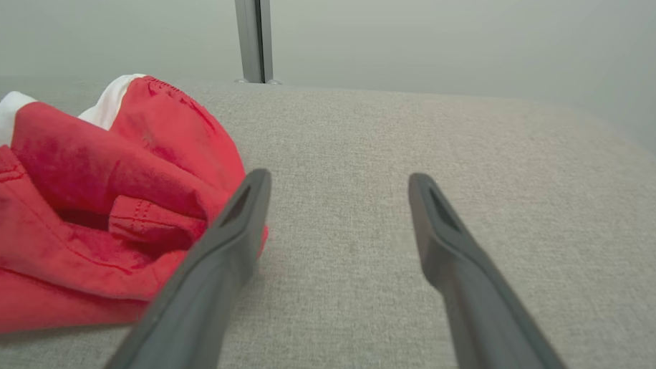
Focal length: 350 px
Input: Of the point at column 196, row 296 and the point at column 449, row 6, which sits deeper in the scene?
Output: the point at column 449, row 6
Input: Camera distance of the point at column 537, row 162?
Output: 30.5 cm
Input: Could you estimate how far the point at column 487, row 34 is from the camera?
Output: 65.3 cm
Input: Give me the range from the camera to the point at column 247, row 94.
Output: 39.8 cm
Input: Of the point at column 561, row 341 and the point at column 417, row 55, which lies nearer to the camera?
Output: the point at column 561, row 341
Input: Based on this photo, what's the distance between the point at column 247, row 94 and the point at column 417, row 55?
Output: 43.3 cm
